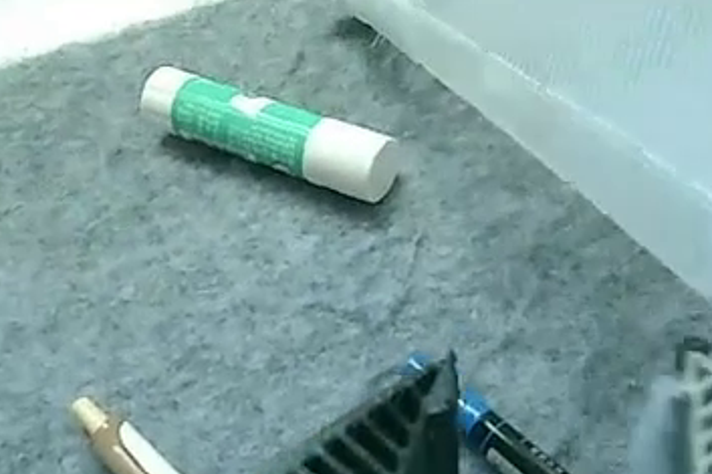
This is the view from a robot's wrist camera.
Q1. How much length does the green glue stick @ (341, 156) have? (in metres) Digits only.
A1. 0.083

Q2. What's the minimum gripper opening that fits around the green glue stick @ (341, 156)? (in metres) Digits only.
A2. 0.019

